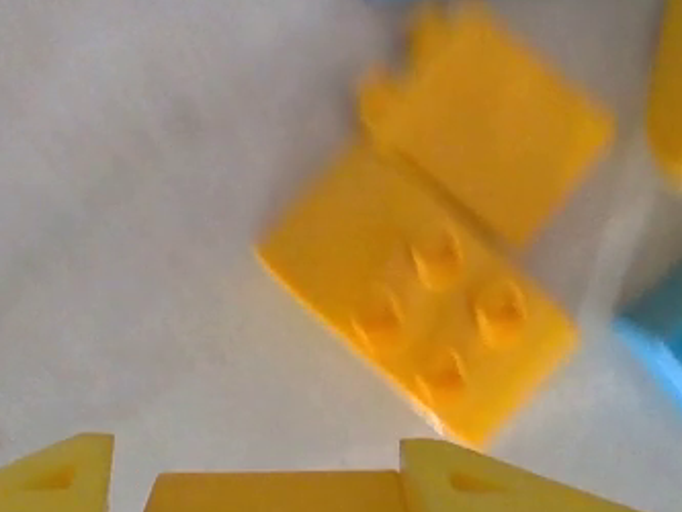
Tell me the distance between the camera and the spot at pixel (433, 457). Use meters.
0.09 metres
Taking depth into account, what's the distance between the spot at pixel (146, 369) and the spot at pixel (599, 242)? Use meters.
0.10 metres
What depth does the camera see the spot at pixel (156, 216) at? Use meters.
0.16 metres
